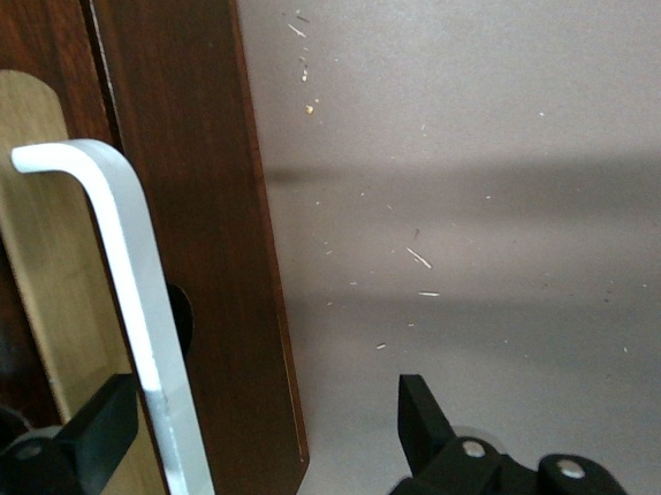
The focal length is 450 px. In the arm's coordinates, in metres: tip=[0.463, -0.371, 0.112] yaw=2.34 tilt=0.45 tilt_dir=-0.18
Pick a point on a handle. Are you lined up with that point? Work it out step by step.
Handle: at (127, 278)
Going straight down, the gripper lands at: (350, 263)
Offset right in the image ≈ -0.022 m
Offset up in the image ≈ 0.060 m, after correcting for the viewing angle (in raw pixels, the point is below the landing spot)
Image right, in the arm's axes = (cos(yaw), sin(yaw)) = (cos(2.34), sin(2.34)) = (-0.696, 0.718)
Image up, in the arm's axes = (-sin(yaw), cos(yaw)) = (-0.718, -0.696)
Move = offset right × image right + offset up × image up = -0.022 × (-0.696, 0.718) + 0.060 × (-0.718, -0.696) = (-0.028, -0.058) m
New position = tip + move = (0.463, -0.371) + (-0.028, -0.058) = (0.435, -0.429) m
Distance to move = √((-0.028)² + (-0.058)²) = 0.064 m
Lined up (within 0.02 m)? 0.064 ≥ 0.02, so no
